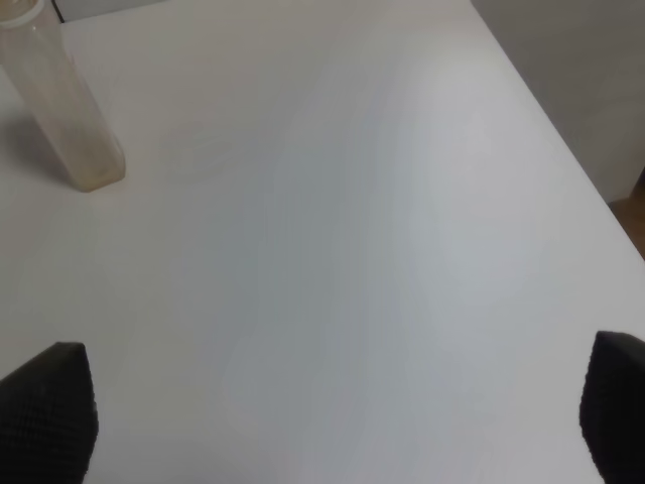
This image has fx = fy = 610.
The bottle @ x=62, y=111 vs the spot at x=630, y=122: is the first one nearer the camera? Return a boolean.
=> true
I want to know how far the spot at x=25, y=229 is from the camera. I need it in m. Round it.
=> 0.46 m
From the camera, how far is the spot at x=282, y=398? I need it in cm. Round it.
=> 36 cm
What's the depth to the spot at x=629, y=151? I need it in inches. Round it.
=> 43 in
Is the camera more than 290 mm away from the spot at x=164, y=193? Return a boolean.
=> true
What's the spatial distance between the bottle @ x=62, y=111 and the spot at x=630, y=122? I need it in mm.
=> 935 mm
